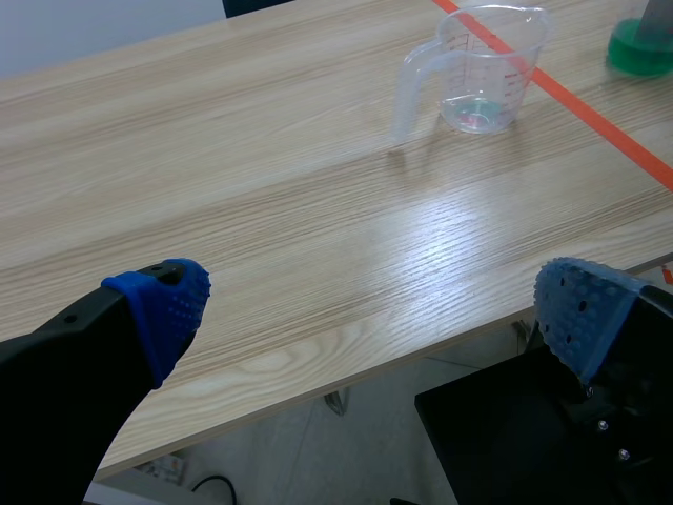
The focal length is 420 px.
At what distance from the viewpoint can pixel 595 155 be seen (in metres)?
0.367

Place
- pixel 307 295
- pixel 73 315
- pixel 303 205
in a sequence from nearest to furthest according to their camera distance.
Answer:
1. pixel 73 315
2. pixel 307 295
3. pixel 303 205

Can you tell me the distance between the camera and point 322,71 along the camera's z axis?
50.1 cm

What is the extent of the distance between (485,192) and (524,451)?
28.2 centimetres

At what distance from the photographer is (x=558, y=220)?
0.329 metres

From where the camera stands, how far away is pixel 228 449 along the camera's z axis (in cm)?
92.4

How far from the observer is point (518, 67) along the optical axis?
0.337 m

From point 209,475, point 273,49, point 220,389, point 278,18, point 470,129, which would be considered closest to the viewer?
point 220,389

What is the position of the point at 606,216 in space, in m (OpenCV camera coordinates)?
(0.212, -0.036, 0.326)

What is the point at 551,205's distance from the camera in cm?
33.9

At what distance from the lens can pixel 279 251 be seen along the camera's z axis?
0.344 metres

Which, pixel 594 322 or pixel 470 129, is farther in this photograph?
pixel 470 129

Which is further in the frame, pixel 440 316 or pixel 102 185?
pixel 102 185

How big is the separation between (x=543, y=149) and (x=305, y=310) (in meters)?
0.264

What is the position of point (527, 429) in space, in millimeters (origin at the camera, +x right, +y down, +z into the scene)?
(204, 183, 445)

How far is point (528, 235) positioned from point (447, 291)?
85 millimetres

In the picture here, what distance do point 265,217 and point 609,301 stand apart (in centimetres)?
31.1

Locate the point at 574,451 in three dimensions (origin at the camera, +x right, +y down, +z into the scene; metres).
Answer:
(0.242, 0.197, 0.421)

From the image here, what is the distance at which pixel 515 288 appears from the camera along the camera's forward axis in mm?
298

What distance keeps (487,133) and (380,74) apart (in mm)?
159

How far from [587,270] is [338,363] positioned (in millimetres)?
208

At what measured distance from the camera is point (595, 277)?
9.1 centimetres

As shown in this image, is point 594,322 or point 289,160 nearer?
point 594,322
